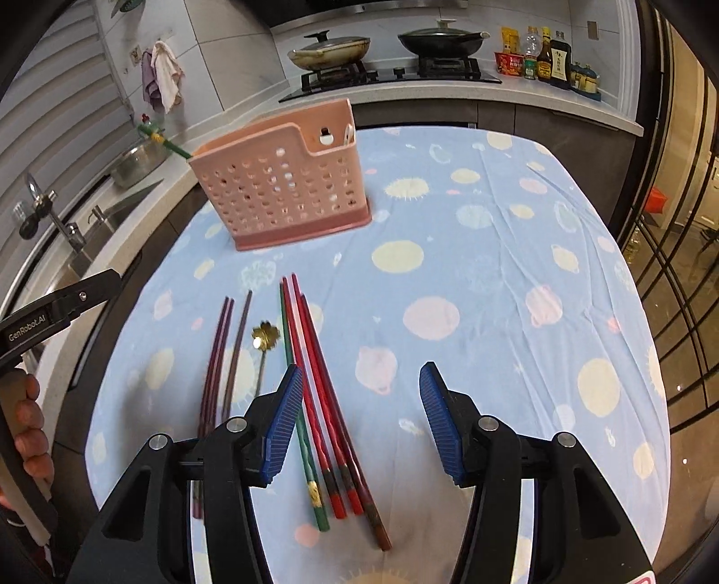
Question: Can you see whether the red chopsticks at (x=318, y=373) or the holder at (x=281, y=198) is farther from the camera? Reply in plain English.
Answer: That's the holder.

Question: Which one is more distant from the lens: the surface at (x=237, y=222) or the surface at (x=438, y=481)? Reply in plain English.
Answer: That would be the surface at (x=237, y=222).

Question: Note to self: check how much farther the surface at (x=481, y=89) is from the camera than the surface at (x=367, y=188). Report lengths in millimeters. Reply in plain English.
Answer: The surface at (x=481, y=89) is 181 millimeters farther back.

Question: What is the true 3D distance from the holder at (x=281, y=198) to the red chopsticks at (x=318, y=373)? Report lengths in millimeters. Reply in plain English.
Answer: It's about 194 millimeters.

